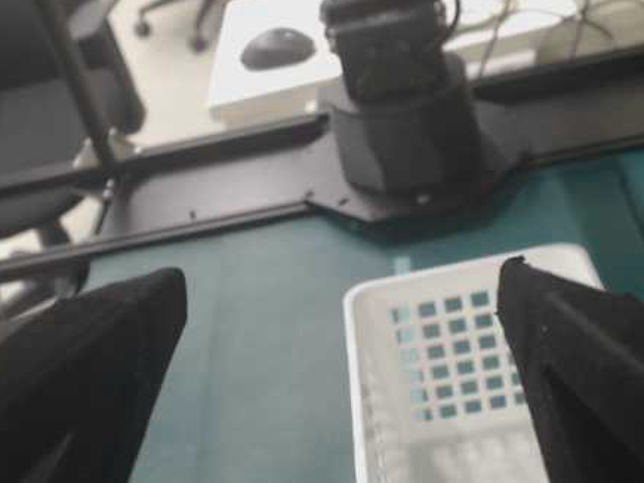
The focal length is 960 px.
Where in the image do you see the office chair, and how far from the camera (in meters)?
(3, 31), 1.907 meters

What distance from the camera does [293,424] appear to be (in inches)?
24.88

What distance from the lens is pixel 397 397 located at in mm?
570

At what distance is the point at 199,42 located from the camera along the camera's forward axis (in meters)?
3.10

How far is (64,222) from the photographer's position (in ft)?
5.63

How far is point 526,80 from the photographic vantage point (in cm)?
91.9

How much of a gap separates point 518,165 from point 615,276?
0.16 meters

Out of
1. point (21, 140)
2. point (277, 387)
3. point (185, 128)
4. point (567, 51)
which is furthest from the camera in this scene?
point (185, 128)

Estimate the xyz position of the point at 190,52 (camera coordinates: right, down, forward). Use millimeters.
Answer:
(-419, -600, 3070)

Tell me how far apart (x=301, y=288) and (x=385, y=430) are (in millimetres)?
251

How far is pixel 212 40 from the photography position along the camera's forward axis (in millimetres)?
3101

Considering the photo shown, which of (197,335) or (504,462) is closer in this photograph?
(504,462)

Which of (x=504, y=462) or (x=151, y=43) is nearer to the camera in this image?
(x=504, y=462)

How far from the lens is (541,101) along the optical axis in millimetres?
900

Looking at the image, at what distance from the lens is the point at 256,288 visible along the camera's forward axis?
0.76 m

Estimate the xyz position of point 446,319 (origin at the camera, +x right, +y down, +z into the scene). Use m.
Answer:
(0.071, 0.044, 0.547)

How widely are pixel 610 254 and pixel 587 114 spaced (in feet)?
0.68

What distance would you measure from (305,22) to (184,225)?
0.55 meters
